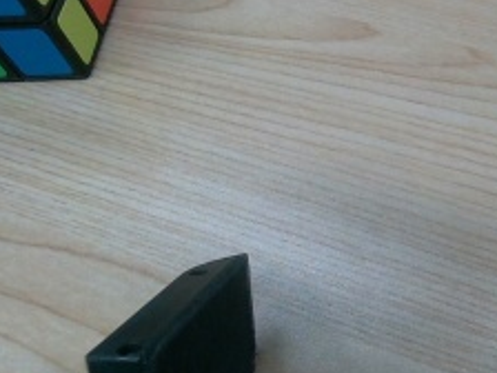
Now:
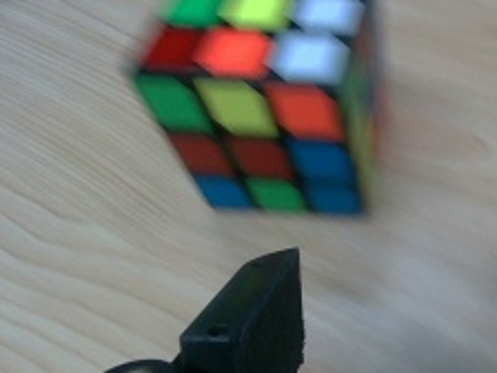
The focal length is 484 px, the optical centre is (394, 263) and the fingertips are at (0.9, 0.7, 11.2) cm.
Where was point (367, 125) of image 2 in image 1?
out of view
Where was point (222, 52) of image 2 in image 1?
out of view
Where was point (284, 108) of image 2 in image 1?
out of view
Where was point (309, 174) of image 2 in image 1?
out of view
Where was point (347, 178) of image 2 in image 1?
[28, 15]
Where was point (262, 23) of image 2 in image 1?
out of view
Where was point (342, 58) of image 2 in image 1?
out of view
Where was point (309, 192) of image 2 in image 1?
out of view
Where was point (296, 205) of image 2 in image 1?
out of view
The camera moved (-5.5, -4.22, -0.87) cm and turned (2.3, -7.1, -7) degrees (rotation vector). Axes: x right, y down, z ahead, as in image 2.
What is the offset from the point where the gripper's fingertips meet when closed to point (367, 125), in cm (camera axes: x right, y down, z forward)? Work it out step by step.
Match in image 1: out of view, so can't triangulate
Depth by eye ≈ 15.3 cm
Right of the camera = (x - centre x) · depth / focal length = (367 - 394) · 15.3 / 484 = -0.9 cm
Down from the camera = (y - centre y) · depth / focal length = (125 - 263) · 15.3 / 484 = -4.4 cm
From the fingertips = (right, down, depth) - fingertips = (-0.9, -4.4, 15.3) - (0.9, 0.7, 11.2) = (-1.8, -5.1, 4.1) cm
If I closed now, would that point be between the fingertips? no
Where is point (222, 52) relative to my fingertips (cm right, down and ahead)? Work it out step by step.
Match in image 1: out of view, so can't triangulate
Depth by eye ≈ 12.0 cm
Right of the camera = (x - centre x) · depth / focal length = (222 - 394) · 12.0 / 484 = -4.3 cm
Down from the camera = (y - centre y) · depth / focal length = (52 - 263) · 12.0 / 484 = -5.2 cm
From the fingertips = (right, down, depth) - fingertips = (-4.3, -5.2, 12.0) - (0.9, 0.7, 11.2) = (-5.2, -5.9, 0.8) cm
If I closed now, would that point be between the fingertips? no
